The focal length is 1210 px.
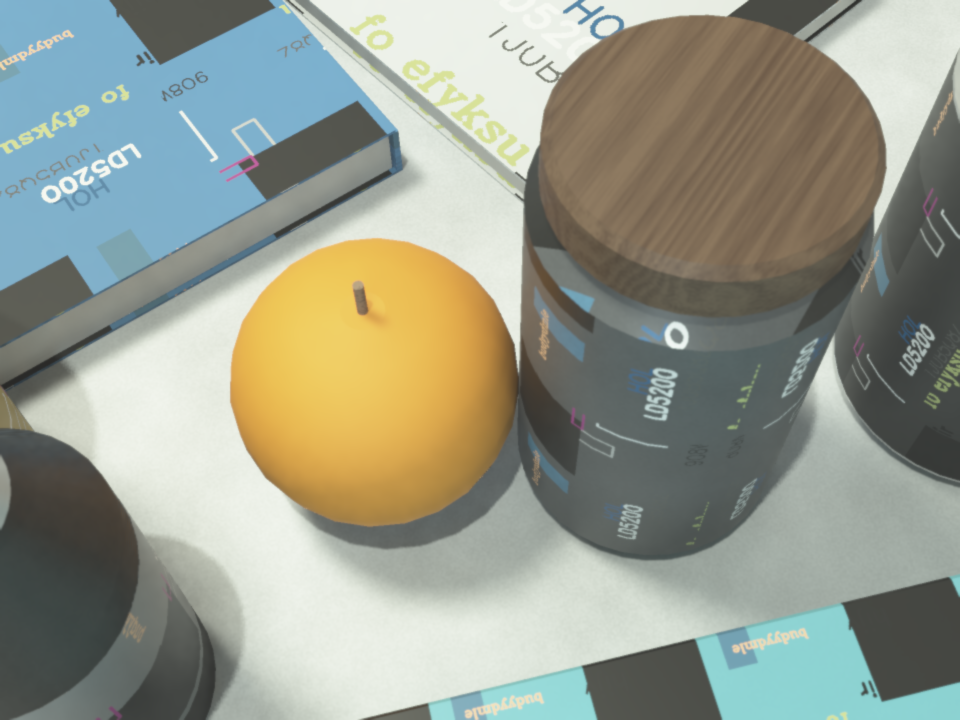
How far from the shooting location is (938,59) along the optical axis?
1.277 feet

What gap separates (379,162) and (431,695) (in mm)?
159

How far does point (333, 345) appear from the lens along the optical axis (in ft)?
0.87

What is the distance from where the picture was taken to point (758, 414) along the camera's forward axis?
0.24 meters

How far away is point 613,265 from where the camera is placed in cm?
20.7

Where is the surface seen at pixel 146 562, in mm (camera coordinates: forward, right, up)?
(238, -65, -40)

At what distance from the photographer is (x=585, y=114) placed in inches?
8.51

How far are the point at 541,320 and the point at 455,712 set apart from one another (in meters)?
0.08

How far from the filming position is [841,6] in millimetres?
396

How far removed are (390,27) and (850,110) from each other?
203 mm

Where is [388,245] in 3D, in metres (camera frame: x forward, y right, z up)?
(0.285, -0.021, 0.027)

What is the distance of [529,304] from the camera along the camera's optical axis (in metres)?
0.24

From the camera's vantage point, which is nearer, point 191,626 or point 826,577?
point 191,626

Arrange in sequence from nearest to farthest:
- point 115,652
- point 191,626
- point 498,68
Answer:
1. point 115,652
2. point 191,626
3. point 498,68

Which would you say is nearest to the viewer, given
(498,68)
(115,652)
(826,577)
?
(115,652)

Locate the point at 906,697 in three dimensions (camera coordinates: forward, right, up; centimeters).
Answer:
(23.1, 8.1, -6.4)

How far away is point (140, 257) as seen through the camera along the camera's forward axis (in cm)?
33.2

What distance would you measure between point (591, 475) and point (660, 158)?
0.09 metres

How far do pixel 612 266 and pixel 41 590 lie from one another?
111 millimetres

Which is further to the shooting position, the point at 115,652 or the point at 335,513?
the point at 335,513

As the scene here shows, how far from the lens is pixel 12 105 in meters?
0.36

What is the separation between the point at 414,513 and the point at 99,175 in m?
0.14

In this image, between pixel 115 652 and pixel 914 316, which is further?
pixel 914 316
